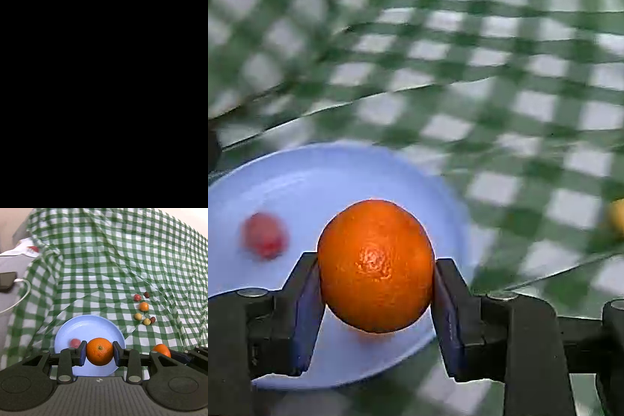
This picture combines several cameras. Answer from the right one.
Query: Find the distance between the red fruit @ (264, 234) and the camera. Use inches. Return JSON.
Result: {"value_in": 14.1}
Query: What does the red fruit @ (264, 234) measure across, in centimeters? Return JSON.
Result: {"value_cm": 3.3}
